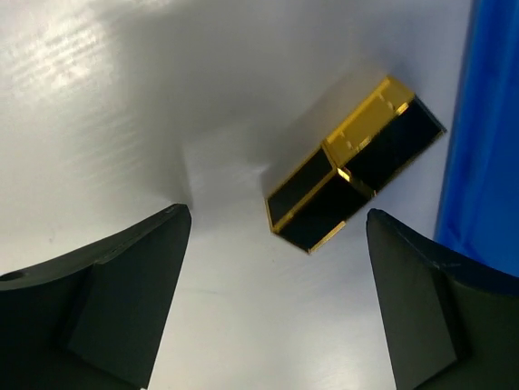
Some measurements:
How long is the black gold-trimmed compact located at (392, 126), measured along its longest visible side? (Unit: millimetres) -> It comes to about 72 mm.
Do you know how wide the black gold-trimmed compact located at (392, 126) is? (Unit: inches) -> About 1.2 in, judging by the image.
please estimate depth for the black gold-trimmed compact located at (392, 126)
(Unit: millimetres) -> Close to 124 mm.
